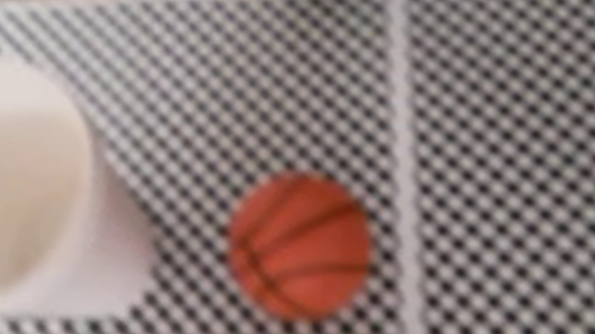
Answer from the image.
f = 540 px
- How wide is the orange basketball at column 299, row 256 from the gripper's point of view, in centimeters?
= 5.4
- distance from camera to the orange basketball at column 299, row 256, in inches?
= 7.7
